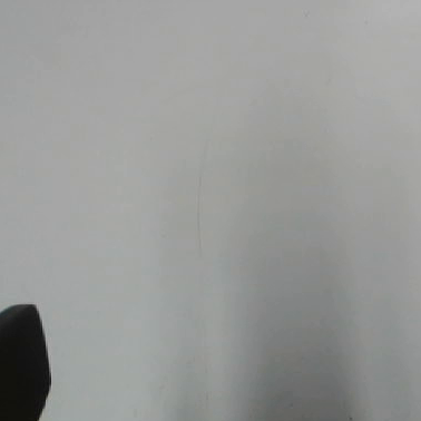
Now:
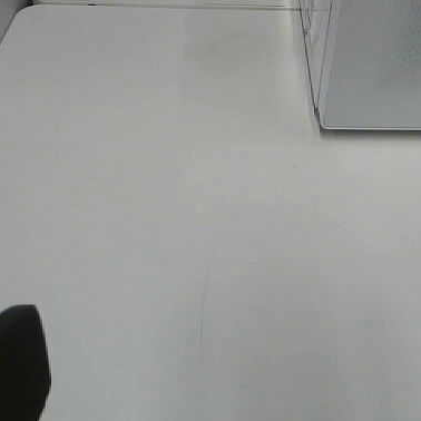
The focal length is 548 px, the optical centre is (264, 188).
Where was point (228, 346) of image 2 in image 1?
[227, 237]
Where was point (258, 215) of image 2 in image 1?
[262, 80]
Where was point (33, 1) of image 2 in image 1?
out of view
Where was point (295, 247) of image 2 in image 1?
[304, 121]
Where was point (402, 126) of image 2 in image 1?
out of view
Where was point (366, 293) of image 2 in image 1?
[382, 178]
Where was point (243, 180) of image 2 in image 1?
[244, 34]
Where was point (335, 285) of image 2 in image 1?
[348, 168]
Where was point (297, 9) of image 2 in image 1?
out of view
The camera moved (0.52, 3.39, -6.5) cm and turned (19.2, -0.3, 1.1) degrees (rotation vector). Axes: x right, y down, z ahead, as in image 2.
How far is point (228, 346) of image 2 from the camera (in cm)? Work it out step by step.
Match in image 1: (227, 237)
Lens distortion: small
With the camera's turn undone = (227, 237) rotated by (-19.2, 0.3, -1.1) degrees = (230, 436)
Shift in y = 436 - 346 = 90 px
Pixels from centre = 436 - 188 = 248 px
Depth = (focal length × move down - pixels from centre × move ahead) / shift = (548 × 3.39 - 248 × (-6.5)) / 90 = (1857.72 - (-1612)) / 90 = 3469.72 / 90 = 38.6 cm
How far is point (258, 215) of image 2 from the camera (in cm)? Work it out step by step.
Match in image 1: (262, 80)
Lens distortion: small
With the camera's turn undone = (262, 80) rotated by (-19.2, 0.3, -1.1) degrees = (265, 266)
Shift in y = 266 - 215 = 51 px
Pixels from centre = 266 - 188 = 78 px
Depth = (focal length × move down - pixels from centre × move ahead) / shift = (548 × 3.39 - 78 × (-6.5)) / 51 = (1857.72 - (-507)) / 51 = 2364.72 / 51 = 46.4 cm
